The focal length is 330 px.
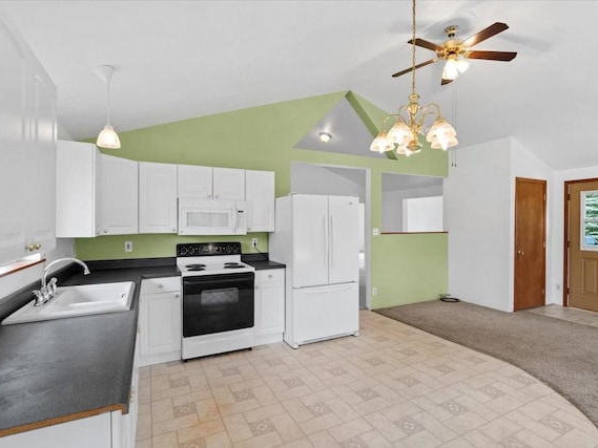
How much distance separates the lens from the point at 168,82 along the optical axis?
268 cm

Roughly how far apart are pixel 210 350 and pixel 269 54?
2.85m

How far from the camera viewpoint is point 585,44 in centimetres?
298

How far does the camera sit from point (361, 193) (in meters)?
9.30

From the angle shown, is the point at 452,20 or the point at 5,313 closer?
the point at 5,313

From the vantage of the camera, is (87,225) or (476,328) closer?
(87,225)

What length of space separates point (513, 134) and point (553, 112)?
2.27 feet

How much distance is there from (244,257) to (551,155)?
4901mm

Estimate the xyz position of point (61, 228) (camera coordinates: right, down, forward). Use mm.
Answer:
(-1786, 32, 2510)

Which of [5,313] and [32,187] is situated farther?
[5,313]

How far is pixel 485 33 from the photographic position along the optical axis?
235cm

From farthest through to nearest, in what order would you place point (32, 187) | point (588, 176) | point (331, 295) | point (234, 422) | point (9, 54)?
point (588, 176), point (331, 295), point (234, 422), point (32, 187), point (9, 54)

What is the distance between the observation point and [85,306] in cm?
208

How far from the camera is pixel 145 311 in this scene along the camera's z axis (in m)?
3.16

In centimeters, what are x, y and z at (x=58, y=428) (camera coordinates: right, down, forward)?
(-71, 61, 99)

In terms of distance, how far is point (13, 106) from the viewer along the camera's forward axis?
111 cm

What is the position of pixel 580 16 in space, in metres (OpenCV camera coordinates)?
(2.38, -1.76, 2.71)

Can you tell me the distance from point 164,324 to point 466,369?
292cm

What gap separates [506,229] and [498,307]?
1.22 m

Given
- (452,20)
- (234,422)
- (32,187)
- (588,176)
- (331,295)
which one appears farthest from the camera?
(588,176)

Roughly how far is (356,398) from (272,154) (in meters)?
3.00

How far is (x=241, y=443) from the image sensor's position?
210 cm

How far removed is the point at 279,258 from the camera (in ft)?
13.0
